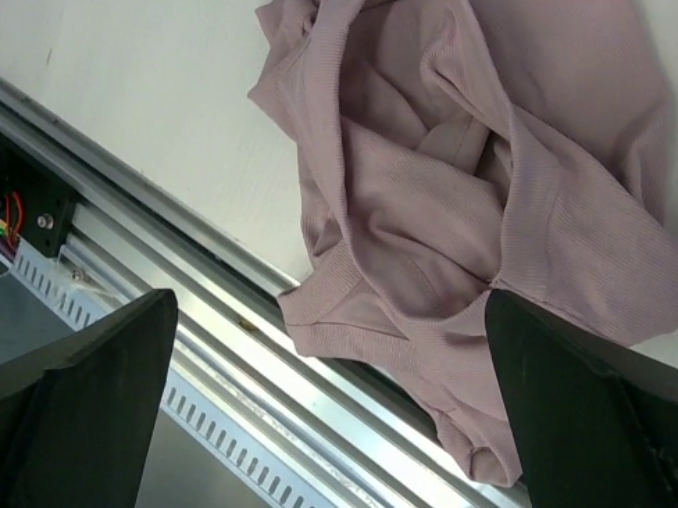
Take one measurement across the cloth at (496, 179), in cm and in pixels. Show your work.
True size: about 20.6 cm
Endpoints: (303, 228), (666, 138)
Size in the image = sqrt((666 - 303)^2 + (228 - 138)^2) = 374 px
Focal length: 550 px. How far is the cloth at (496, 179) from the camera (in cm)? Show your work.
Distance from the camera = focal length * true size / size in the image = 550 * 20.6 / 374 = 30.3 cm
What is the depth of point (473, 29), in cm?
26.6
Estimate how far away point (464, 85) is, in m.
0.28
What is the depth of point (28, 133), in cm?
49.2
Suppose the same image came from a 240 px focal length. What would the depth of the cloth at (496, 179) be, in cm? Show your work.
Distance from the camera = focal length * true size / size in the image = 240 * 20.6 / 374 = 13.2 cm
